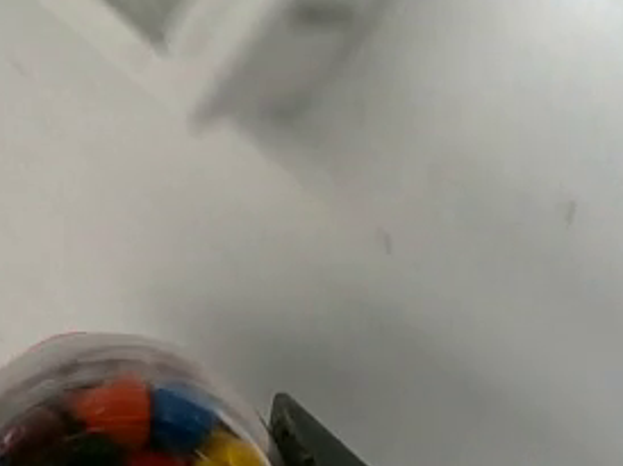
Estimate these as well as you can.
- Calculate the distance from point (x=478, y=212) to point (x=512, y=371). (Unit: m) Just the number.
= 0.059
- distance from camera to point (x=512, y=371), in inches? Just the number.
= 13.1
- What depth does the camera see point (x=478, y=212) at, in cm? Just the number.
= 32.4
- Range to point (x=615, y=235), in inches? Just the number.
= 12.4
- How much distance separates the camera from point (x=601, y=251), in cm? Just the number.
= 31.8
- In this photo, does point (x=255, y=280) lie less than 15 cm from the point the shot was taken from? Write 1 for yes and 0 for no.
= 0
